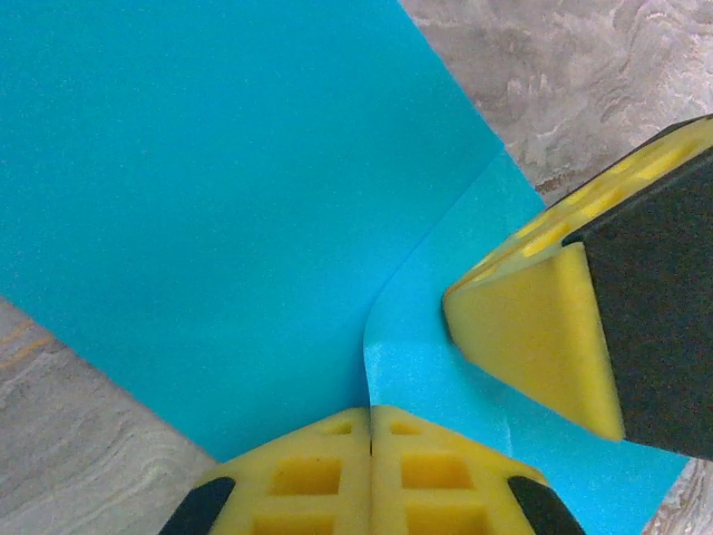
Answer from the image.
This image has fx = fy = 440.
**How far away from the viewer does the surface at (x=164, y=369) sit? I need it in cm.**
7.8 centimeters

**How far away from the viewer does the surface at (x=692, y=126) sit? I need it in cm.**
8.8 centimeters

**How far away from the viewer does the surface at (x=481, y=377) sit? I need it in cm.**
10.9 centimeters

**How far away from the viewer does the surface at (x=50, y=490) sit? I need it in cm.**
7.1 centimeters

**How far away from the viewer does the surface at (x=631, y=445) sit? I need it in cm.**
13.4 centimeters

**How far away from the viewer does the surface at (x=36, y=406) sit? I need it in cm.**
7.0 centimeters

